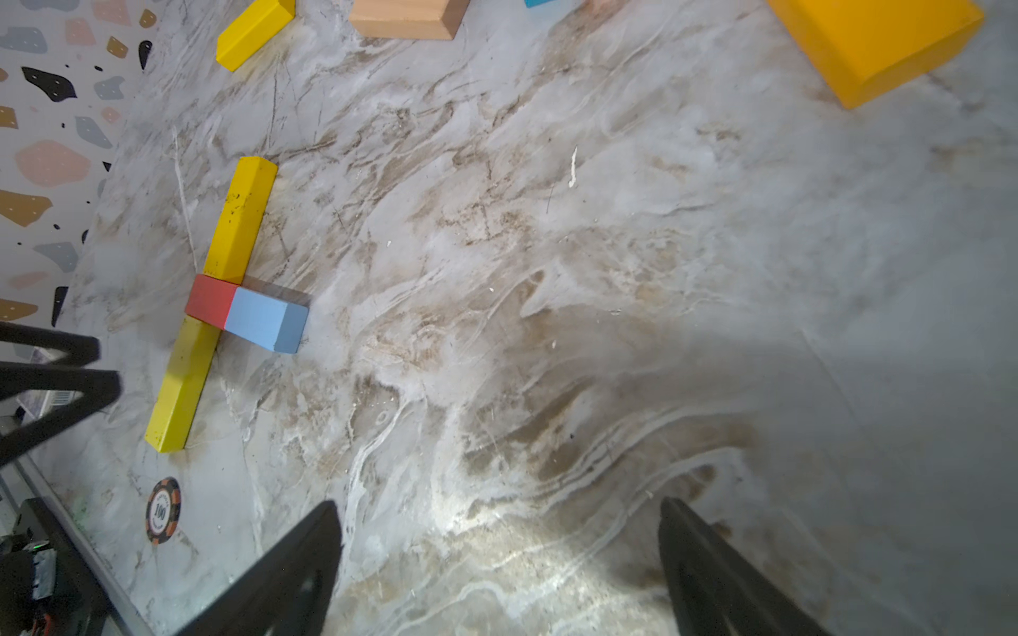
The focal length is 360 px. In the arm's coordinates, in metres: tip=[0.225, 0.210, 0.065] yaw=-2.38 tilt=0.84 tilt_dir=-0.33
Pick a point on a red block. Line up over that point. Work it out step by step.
Red block: at (210, 301)
Where the gripper would land: (564, 487)
Error right in the image ≈ -0.248 m
Error up in the image ≈ 0.096 m
Image right, in the arm's axes = (cos(yaw), sin(yaw)) = (cos(-2.38), sin(-2.38)) = (-0.724, -0.690)
Image up, in the arm's axes = (-sin(yaw), cos(yaw)) = (0.690, -0.724)
Move = error right × image right + error up × image up = -0.248 × (-0.724, -0.690) + 0.096 × (0.690, -0.724) = (0.246, 0.102) m
Target = tip + move = (0.225, 0.210) + (0.246, 0.102) = (0.471, 0.312) m
Distance to move = √(0.246² + 0.102²) = 0.266 m
Lined up to begin with (within 0.02 m)? 0.266 ≥ 0.02, so no
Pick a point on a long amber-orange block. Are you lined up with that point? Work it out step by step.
Long amber-orange block: at (871, 45)
Where the gripper would land: (564, 487)
Error right in the image ≈ 0.109 m
Error up in the image ≈ 0.131 m
Image right, in the arm's axes = (cos(yaw), sin(yaw)) = (cos(-2.38), sin(-2.38)) = (-0.724, -0.690)
Image up, in the arm's axes = (-sin(yaw), cos(yaw)) = (0.690, -0.724)
Move = error right × image right + error up × image up = 0.109 × (-0.724, -0.690) + 0.131 × (0.690, -0.724) = (0.011, -0.170) m
Target = tip + move = (0.225, 0.210) + (0.011, -0.170) = (0.236, 0.040) m
Distance to move = √(0.011² + (-0.170)²) = 0.170 m
Lined up (within 0.02 m)? 0.170 ≥ 0.02, so no
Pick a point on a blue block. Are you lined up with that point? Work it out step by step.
Blue block: at (266, 321)
Where the gripper would land: (564, 487)
Error right in the image ≈ -0.179 m
Error up in the image ≈ 0.076 m
Image right, in the arm's axes = (cos(yaw), sin(yaw)) = (cos(-2.38), sin(-2.38)) = (-0.724, -0.690)
Image up, in the arm's axes = (-sin(yaw), cos(yaw)) = (0.690, -0.724)
Move = error right × image right + error up × image up = -0.179 × (-0.724, -0.690) + 0.076 × (0.690, -0.724) = (0.182, 0.068) m
Target = tip + move = (0.225, 0.210) + (0.182, 0.068) = (0.407, 0.278) m
Distance to move = √(0.182² + 0.068²) = 0.194 m
Lined up (within 0.02 m)? 0.194 ≥ 0.02, so no
